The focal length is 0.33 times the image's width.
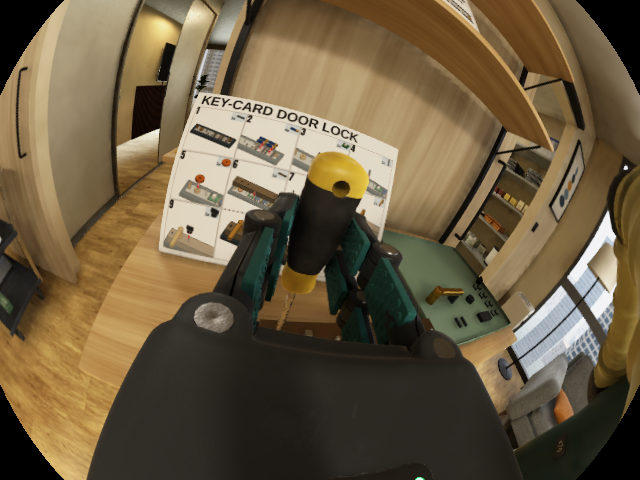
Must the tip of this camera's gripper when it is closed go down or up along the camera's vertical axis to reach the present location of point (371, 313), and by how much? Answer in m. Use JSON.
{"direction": "down", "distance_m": 0.025}

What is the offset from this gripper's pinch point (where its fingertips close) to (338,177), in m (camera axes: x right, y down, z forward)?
(0.013, -0.035, -0.032)

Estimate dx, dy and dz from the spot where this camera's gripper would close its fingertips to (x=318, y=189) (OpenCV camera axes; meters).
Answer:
(0.004, -0.030, -0.027)

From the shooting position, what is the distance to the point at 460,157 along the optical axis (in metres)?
0.61

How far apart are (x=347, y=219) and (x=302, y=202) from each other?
0.085 ft

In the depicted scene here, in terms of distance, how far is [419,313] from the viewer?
1.337 feet

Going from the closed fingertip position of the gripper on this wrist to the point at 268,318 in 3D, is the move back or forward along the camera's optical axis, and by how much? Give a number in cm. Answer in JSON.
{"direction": "forward", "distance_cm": 16.9}

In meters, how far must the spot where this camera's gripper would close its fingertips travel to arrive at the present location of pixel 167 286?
0.28

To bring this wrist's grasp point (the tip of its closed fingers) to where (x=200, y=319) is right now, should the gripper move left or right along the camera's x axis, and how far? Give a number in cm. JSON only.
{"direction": "left", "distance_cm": 1.8}

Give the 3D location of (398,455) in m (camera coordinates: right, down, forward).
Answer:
(0.012, 0.032, 0.018)

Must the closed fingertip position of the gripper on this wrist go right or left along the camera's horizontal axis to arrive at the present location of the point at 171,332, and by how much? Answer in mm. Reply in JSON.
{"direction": "left", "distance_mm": 20}

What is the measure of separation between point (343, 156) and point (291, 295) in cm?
11.3

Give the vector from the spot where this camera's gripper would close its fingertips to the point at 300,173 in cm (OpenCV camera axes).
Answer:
(-3.0, -12.2, 22.9)

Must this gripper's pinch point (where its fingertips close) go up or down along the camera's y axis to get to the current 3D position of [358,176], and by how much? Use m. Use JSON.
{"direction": "up", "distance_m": 0.036}

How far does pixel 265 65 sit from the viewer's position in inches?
14.93

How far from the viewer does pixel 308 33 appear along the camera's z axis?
33.9 centimetres

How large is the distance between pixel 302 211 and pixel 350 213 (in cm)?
2.6

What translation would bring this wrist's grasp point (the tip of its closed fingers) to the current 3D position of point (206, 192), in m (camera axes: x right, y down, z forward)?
(-0.188, -0.086, 0.188)

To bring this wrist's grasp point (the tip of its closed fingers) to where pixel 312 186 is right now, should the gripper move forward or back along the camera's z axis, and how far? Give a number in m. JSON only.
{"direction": "back", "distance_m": 0.026}

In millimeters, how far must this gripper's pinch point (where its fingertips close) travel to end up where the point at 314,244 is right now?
9
